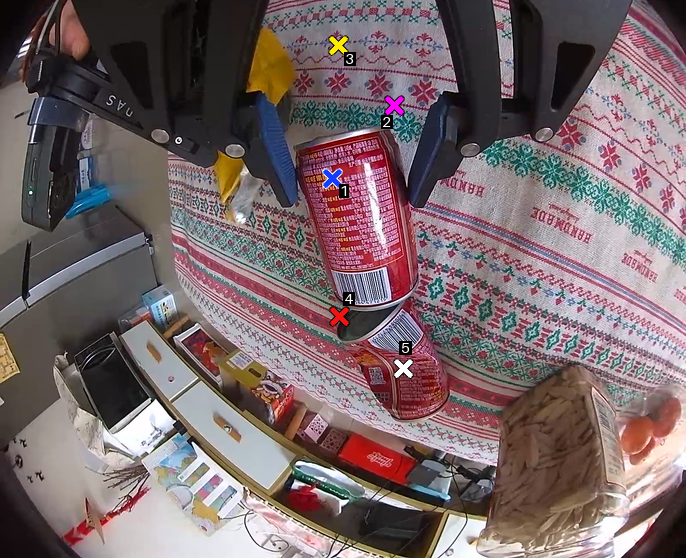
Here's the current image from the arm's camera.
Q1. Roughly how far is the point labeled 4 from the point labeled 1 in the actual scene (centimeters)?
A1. About 13.5 centimeters apart.

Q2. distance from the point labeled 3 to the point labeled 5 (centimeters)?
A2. Roughly 21.7 centimeters in a straight line.

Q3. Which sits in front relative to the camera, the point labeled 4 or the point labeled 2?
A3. Pretty sure it's the point labeled 2.

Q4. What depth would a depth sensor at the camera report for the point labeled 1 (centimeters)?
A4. 9.4 centimeters.

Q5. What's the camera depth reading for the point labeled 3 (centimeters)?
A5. Estimated at 12.9 centimeters.

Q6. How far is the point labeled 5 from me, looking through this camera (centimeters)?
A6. Around 15.8 centimeters.

